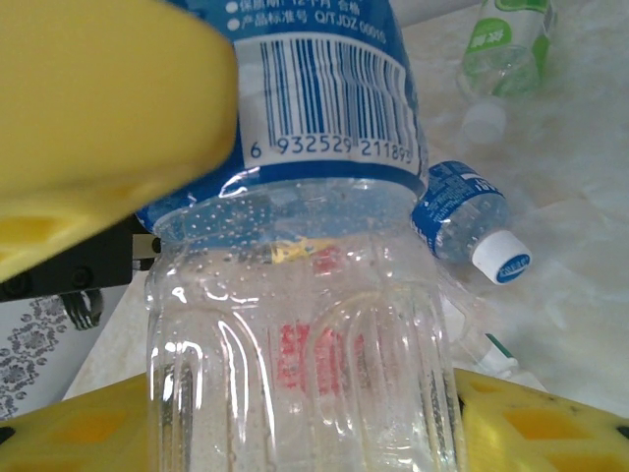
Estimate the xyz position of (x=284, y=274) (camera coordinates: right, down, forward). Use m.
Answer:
(-0.005, 0.006, 0.069)

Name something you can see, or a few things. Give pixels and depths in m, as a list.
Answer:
- blue-label bottle [324, 147]: 0.064 m

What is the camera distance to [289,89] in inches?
2.44

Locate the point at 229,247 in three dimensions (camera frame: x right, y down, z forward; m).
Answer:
(-0.015, 0.001, 0.069)

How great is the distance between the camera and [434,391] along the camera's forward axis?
0.07 metres

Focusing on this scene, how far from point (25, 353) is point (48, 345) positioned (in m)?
0.03

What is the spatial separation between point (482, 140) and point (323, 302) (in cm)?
30.2

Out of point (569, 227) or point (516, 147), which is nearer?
point (569, 227)

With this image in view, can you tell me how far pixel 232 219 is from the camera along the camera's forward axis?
67 mm

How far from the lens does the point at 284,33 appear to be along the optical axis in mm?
62

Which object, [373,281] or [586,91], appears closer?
[373,281]

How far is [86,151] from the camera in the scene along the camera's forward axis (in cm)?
3.9

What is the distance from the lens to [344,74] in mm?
66

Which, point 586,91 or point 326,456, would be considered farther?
point 586,91

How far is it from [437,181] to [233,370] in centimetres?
23.7

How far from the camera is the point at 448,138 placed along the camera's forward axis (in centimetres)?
37.2

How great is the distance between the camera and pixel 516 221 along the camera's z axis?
0.953ft
